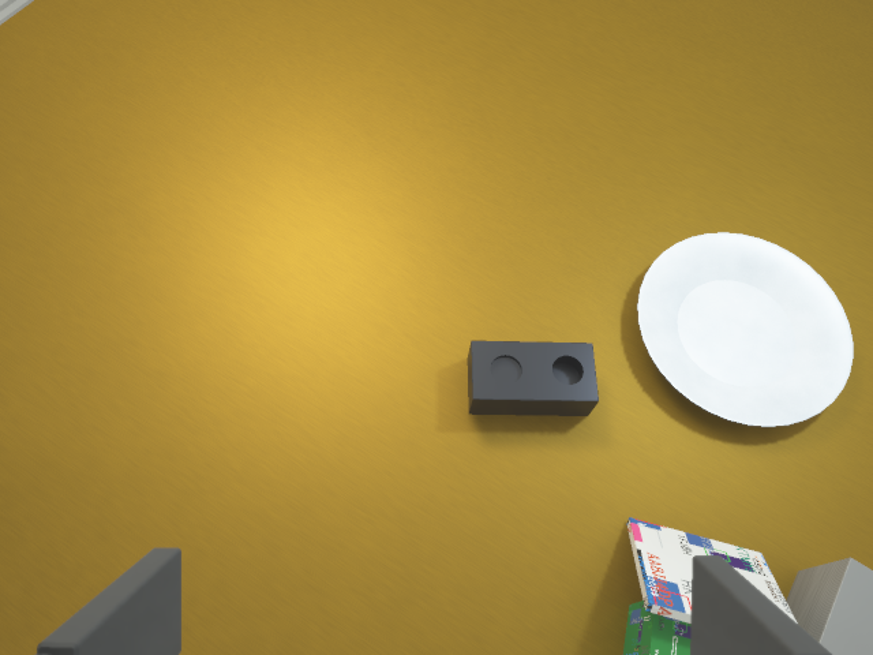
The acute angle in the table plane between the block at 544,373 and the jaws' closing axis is 1 degree.
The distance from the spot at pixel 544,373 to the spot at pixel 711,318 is 16 centimetres.
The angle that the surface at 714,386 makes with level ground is 25 degrees.
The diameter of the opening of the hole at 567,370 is 2 centimetres.
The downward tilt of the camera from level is 64 degrees.
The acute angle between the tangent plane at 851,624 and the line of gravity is 90 degrees.
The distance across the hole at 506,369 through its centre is 2 centimetres.
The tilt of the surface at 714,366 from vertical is 90 degrees.
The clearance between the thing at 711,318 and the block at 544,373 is 4 centimetres.
